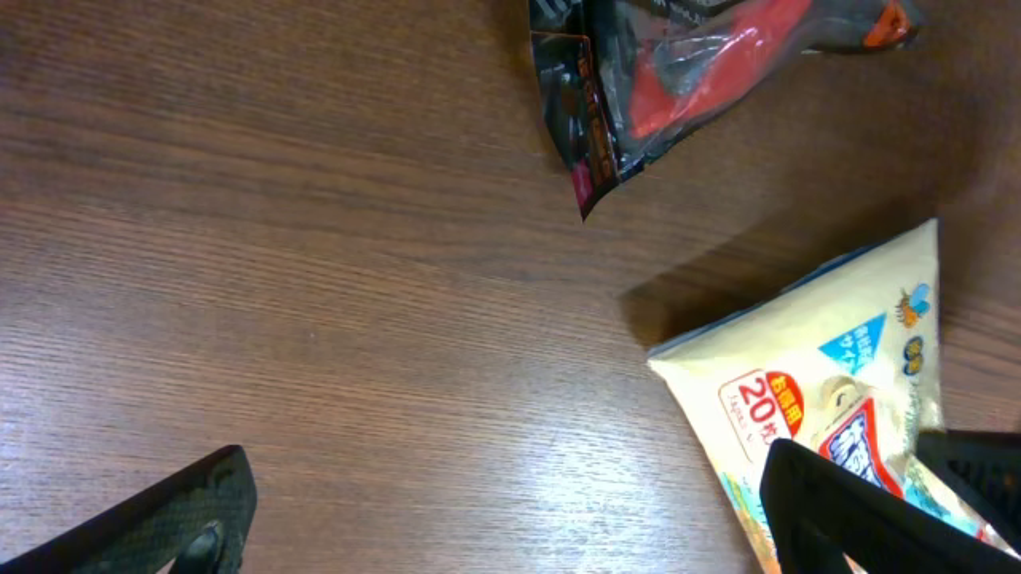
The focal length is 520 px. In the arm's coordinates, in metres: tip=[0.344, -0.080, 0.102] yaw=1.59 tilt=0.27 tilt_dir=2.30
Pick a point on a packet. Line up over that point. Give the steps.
Packet: pixel (643, 74)
Where the gripper would land: (450, 296)
Gap right in the image ≈ 0.062 m
Gap up in the image ≈ 0.080 m
Image right, in the arm's axes = (cos(yaw), sin(yaw)) = (cos(1.59), sin(1.59)) = (-0.019, 1.000)
Image up, in the arm's axes = (-sin(yaw), cos(yaw)) = (-1.000, -0.019)
Move = gap right × image right + gap up × image up = 0.062 × (-0.019, 1.000) + 0.080 × (-1.000, -0.019) = (-0.081, 0.060) m
Target = tip + move = (0.344, -0.080) + (-0.081, 0.060) = (0.263, -0.020) m
Distance to move = √((-0.081)² + 0.060²) = 0.101 m
Lined up before the move (within 0.02 m)? 0.101 ≥ 0.02, so no
